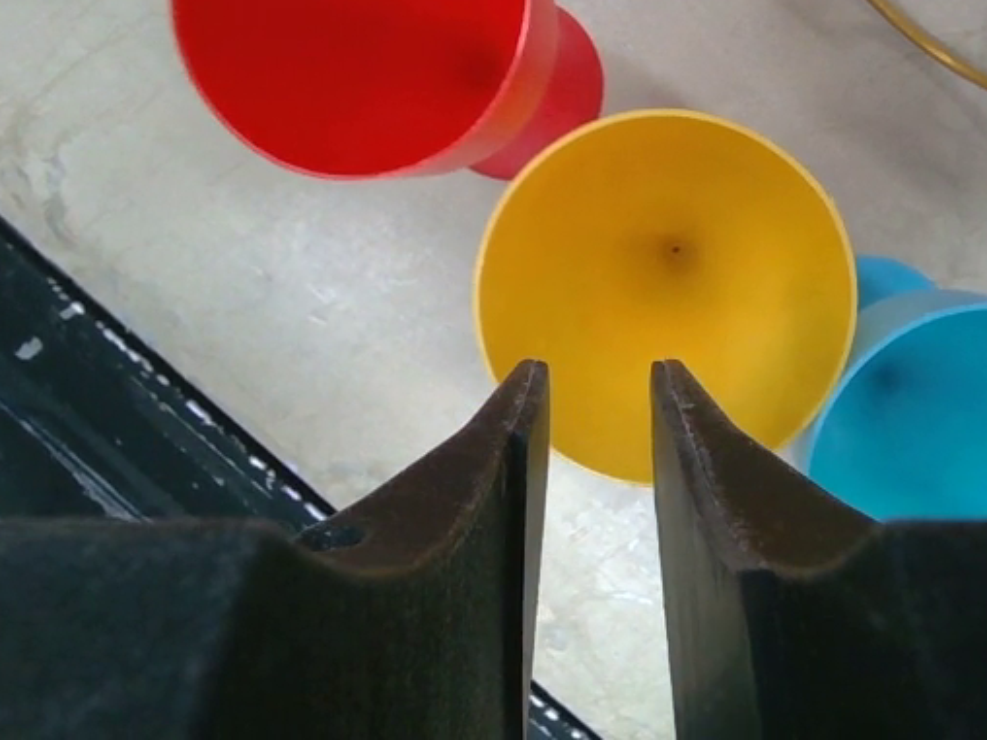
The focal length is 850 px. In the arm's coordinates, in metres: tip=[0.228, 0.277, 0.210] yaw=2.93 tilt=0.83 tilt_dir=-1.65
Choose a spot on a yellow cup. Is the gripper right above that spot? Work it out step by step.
Yellow cup: pixel (663, 253)
Spot straight below the gripper: (660, 302)
Offset right in the picture ≈ 0.000 m
Offset up in the picture ≈ 0.015 m
Picture right, in the arm's axes = (cos(yaw), sin(yaw)) = (cos(2.93), sin(2.93)) = (-0.978, 0.210)
Picture up, in the arm's axes = (-sin(yaw), cos(yaw)) = (-0.210, -0.978)
Move = offset right × picture right + offset up × picture up = 0.000 × (-0.978, 0.210) + 0.015 × (-0.210, -0.978) = (-0.003, -0.015) m
New position = tip + move = (0.228, 0.277) + (-0.003, -0.015) = (0.225, 0.262) m
Distance to move = √((-0.003)² + (-0.015)²) = 0.015 m
Lined up (within 0.02 m)? 0.015 < 0.02, so yes
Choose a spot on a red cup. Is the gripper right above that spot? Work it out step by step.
Red cup: pixel (389, 59)
Spot straight below the gripper: (660, 302)
Offset right in the picture ≈ -0.083 m
Offset up in the picture ≈ 0.077 m
Picture right, in the arm's axes = (cos(yaw), sin(yaw)) = (cos(2.93), sin(2.93)) = (-0.978, 0.210)
Picture up, in the arm's axes = (-sin(yaw), cos(yaw)) = (-0.210, -0.978)
Move = offset right × picture right + offset up × picture up = -0.083 × (-0.978, 0.210) + 0.077 × (-0.210, -0.978) = (0.065, -0.093) m
New position = tip + move = (0.228, 0.277) + (0.065, -0.093) = (0.293, 0.184) m
Distance to move = √(0.065² + (-0.093)²) = 0.113 m
Lined up (within 0.02 m)? 0.113 ≥ 0.02, so no
